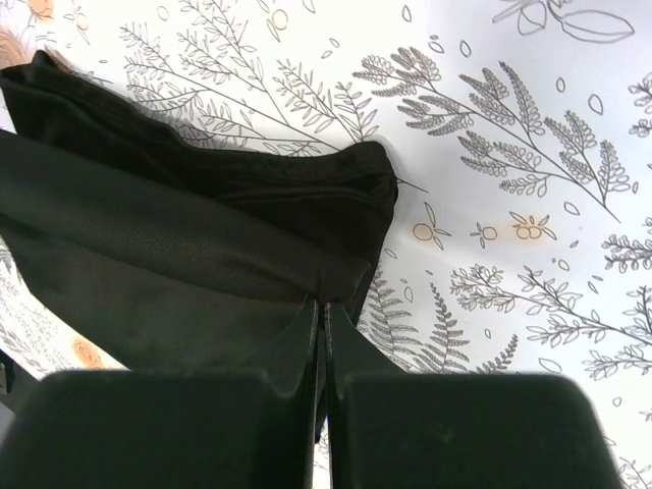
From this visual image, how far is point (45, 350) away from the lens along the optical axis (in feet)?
1.279

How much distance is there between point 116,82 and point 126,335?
6.30 inches

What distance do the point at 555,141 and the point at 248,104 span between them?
130mm

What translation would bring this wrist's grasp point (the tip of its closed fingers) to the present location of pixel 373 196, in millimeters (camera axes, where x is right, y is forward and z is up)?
(22, 23, 42)

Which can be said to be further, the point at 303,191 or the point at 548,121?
the point at 303,191

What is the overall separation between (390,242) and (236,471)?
161mm

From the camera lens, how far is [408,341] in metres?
0.205

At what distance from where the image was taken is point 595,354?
168mm

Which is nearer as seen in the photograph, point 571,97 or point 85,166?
point 571,97

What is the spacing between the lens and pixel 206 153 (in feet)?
0.656

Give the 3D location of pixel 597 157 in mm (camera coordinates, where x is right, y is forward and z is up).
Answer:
(95, 139, 32)

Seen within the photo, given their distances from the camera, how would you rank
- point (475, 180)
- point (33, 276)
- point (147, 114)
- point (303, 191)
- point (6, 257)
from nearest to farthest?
point (475, 180)
point (303, 191)
point (147, 114)
point (33, 276)
point (6, 257)

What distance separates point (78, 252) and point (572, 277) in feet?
0.908

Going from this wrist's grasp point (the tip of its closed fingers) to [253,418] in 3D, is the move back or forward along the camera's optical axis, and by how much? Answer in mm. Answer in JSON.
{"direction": "back", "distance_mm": 116}

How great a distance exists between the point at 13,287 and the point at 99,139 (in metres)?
0.236

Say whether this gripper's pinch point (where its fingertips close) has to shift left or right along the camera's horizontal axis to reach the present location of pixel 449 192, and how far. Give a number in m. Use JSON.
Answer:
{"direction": "right", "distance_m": 0.052}

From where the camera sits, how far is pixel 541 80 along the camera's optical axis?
136 mm

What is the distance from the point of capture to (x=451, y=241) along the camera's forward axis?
17.4 cm

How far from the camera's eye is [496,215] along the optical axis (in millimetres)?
161

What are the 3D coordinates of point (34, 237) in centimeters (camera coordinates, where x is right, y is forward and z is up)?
(-19.2, 26.0, 0.7)

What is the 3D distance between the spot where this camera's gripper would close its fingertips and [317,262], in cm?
1.5

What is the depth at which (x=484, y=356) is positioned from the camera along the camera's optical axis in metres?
0.191

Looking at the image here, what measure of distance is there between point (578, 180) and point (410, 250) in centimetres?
7.1

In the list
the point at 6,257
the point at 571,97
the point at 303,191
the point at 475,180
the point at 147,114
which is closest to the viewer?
the point at 571,97

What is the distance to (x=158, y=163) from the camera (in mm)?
208

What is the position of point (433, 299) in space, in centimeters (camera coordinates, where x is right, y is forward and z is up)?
(5.1, 18.9, -2.4)

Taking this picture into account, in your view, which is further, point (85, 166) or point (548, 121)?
point (85, 166)
